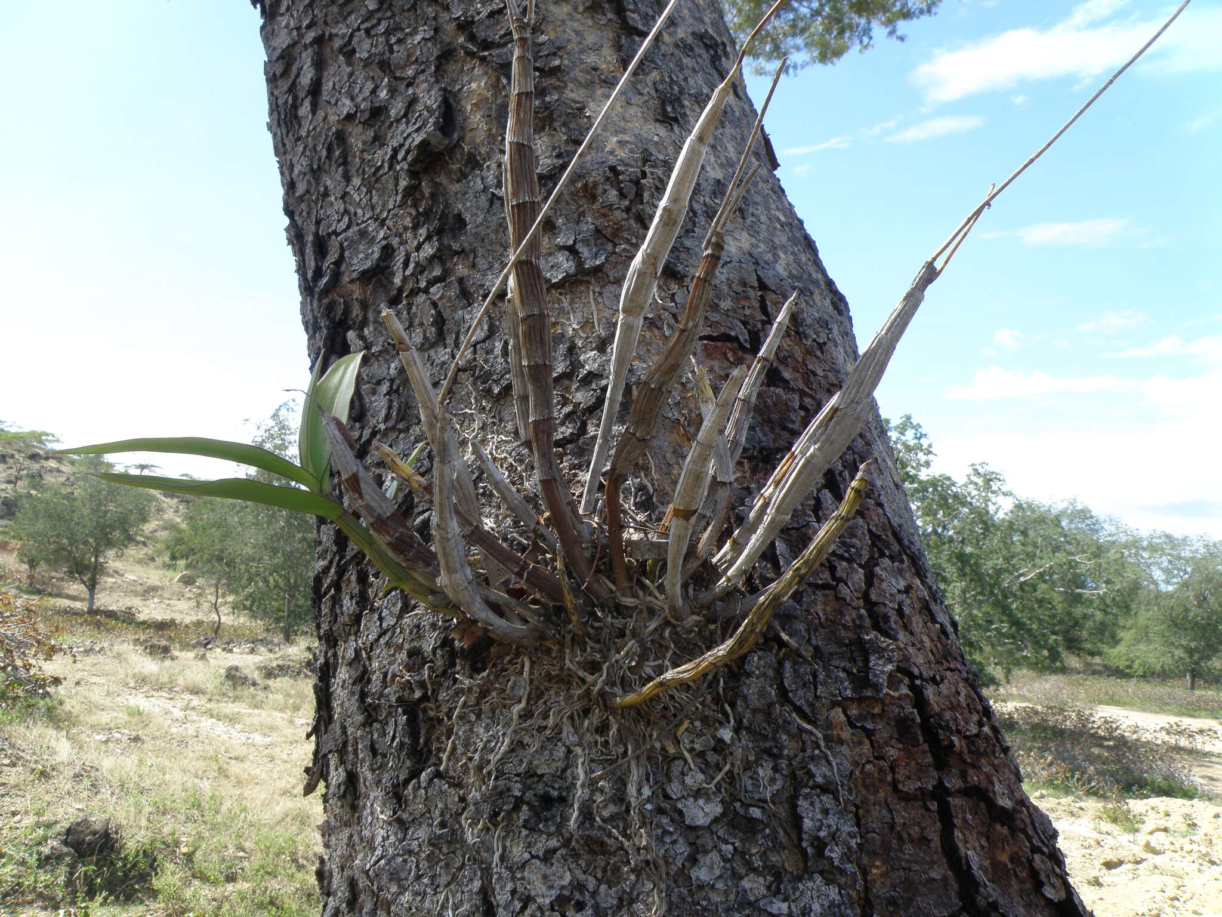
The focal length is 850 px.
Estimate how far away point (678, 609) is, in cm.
45.3
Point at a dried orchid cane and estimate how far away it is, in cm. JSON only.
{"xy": [655, 261], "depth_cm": 43.6}
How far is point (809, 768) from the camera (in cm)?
45.4
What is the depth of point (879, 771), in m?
0.457
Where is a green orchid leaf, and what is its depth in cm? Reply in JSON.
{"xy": [206, 451], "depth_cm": 44.0}
